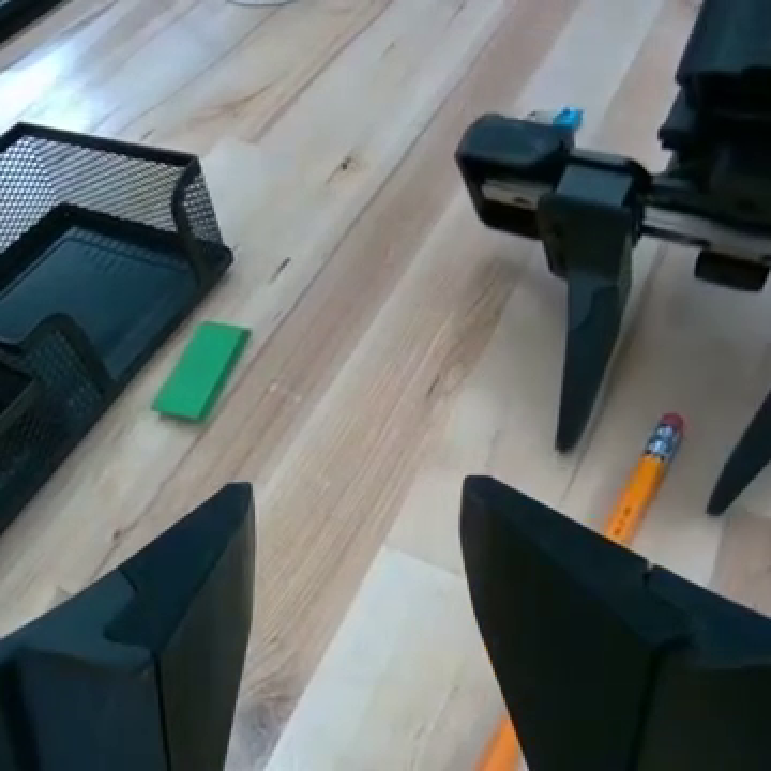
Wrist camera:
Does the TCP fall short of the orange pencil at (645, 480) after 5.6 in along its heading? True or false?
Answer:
false
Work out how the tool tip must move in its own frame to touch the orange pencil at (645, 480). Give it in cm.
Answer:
9.6 cm right, then 4.3 cm down, then 9.4 cm forward
